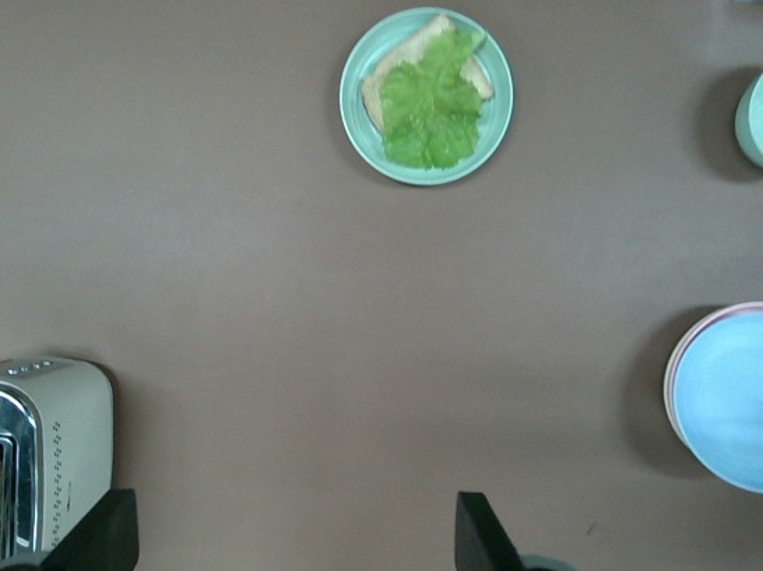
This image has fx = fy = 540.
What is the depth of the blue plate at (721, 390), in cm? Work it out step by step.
True size: about 18.6 cm
Edge pixels: (721, 319), (721, 478)
Size in pixels = 478 - 319 = 159 px
Depth = focal length * true size / size in pixels = 540 * 18.6 / 159 = 63.2 cm
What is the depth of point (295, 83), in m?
0.65
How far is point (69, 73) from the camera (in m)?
0.65
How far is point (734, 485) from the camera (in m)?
0.62
